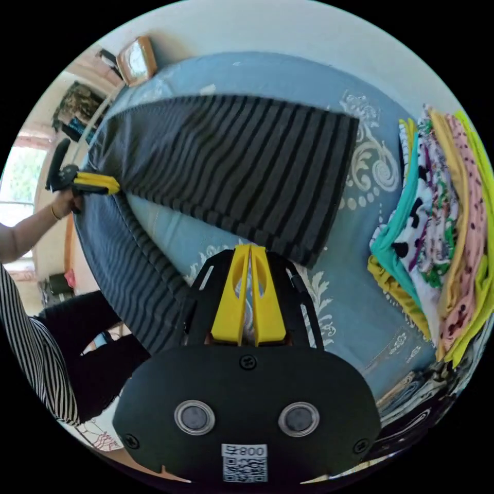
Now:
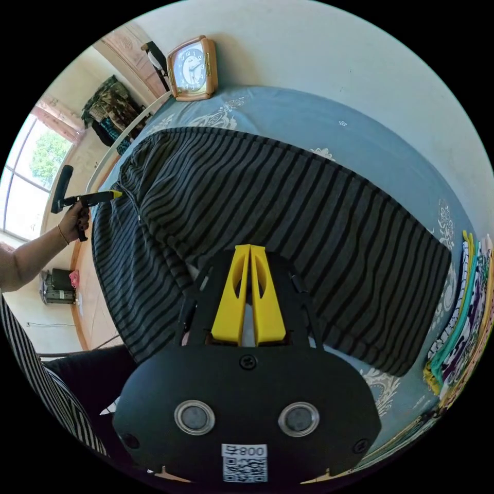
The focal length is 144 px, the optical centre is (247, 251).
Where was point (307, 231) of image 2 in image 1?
[180, 134]
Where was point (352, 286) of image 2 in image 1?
[206, 153]
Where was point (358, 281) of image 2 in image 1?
[212, 149]
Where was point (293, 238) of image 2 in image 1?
[172, 142]
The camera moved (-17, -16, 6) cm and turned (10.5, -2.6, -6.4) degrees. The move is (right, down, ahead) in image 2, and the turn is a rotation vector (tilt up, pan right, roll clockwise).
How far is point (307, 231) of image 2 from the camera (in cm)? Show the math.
Same point in image 1: (180, 134)
Lens distortion: too large to triangulate
Estimated depth ≈ 17.7 cm
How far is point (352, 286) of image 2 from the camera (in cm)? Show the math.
Same point in image 1: (206, 153)
Lens distortion: too large to triangulate
Estimated depth ≈ 15.0 cm
